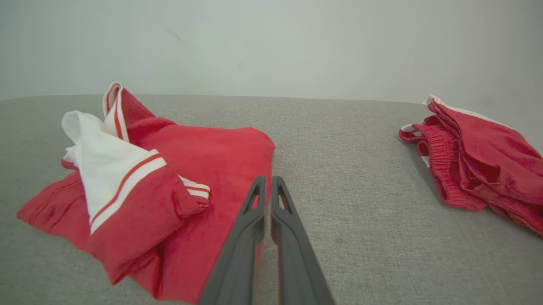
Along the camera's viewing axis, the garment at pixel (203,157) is 18.8 cm out.
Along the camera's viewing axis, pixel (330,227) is 18.9 cm out.
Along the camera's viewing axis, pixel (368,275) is 16.3 cm out.
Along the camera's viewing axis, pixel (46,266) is 17.4 cm out.
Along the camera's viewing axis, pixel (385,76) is 55.8 cm out.
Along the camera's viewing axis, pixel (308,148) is 26.7 cm out.
